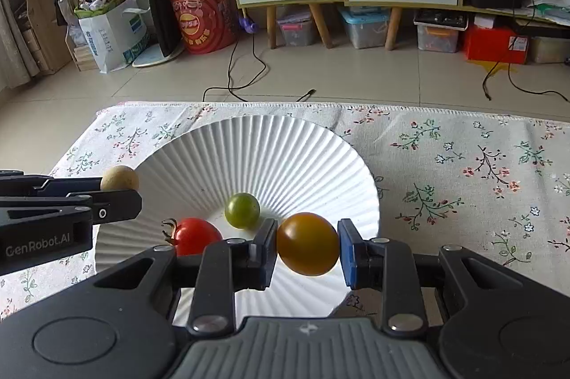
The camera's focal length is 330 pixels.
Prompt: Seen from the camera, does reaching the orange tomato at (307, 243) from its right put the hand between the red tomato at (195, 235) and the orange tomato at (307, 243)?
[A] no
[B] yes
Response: A

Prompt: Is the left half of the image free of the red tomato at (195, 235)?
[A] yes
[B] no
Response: B

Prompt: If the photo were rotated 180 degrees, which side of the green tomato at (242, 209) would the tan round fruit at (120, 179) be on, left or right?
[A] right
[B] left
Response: A

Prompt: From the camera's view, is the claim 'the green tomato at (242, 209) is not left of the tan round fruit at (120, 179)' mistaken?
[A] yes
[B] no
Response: B

